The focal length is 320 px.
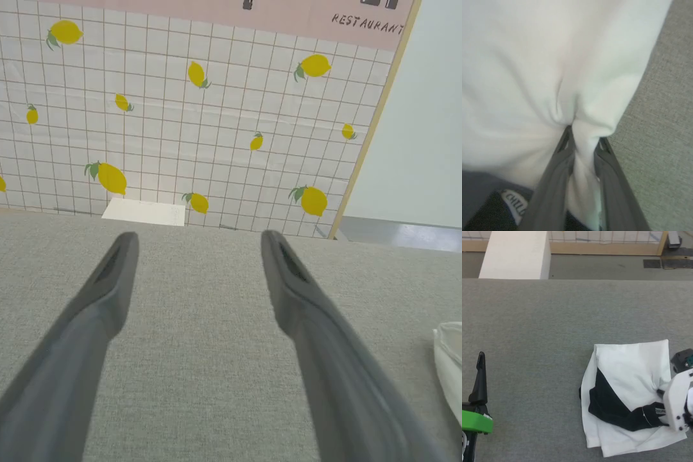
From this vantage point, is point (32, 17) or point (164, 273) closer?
point (164, 273)

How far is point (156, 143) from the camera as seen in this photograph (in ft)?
2.747

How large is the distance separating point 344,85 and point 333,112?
0.068 m

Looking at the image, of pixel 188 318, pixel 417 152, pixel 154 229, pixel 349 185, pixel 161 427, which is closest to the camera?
pixel 161 427

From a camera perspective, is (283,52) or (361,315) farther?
(283,52)

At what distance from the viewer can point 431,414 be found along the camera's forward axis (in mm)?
239

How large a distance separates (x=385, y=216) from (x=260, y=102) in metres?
0.706

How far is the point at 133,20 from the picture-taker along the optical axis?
68.1cm

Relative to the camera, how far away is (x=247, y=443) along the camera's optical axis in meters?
0.199

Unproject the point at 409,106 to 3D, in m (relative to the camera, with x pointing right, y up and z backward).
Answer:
(0.550, 0.387, -1.036)

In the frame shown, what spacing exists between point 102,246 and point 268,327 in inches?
8.14

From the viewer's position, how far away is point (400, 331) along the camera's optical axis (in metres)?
0.309

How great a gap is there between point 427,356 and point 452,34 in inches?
41.02

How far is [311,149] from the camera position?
89.6cm

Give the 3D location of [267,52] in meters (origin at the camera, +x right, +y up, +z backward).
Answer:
(0.088, 0.429, -0.758)

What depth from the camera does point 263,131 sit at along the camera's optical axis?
85.6 cm

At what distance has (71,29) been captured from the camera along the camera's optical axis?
0.669 m

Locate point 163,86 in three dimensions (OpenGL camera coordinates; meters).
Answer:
(-0.169, 0.363, -0.765)

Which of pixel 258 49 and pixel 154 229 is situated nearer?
pixel 154 229

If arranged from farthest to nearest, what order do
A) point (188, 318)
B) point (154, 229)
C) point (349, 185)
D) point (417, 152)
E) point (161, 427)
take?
point (417, 152) → point (349, 185) → point (154, 229) → point (188, 318) → point (161, 427)

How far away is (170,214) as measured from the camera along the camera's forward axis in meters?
0.885

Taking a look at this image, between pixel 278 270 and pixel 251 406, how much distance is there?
0.146m

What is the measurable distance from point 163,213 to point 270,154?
33.8 centimetres
